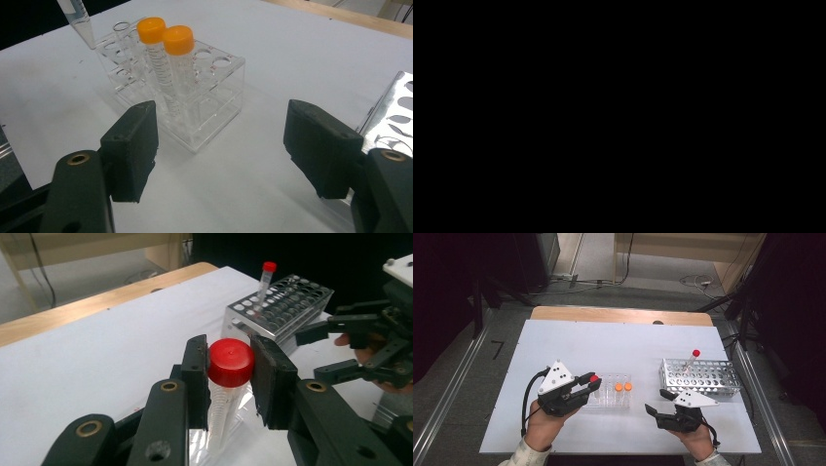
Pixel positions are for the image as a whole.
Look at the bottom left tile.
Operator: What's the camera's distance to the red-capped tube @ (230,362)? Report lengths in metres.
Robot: Approximately 0.093 metres.
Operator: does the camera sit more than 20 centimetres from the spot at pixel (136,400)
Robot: Yes
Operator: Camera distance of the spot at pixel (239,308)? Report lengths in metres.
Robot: It's about 0.381 metres away.
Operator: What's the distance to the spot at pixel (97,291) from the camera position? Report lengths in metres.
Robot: About 1.791 metres.
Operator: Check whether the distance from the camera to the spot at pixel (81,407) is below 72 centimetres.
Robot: Yes
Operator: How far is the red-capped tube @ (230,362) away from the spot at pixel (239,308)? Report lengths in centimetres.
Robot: approx 30.2 centimetres
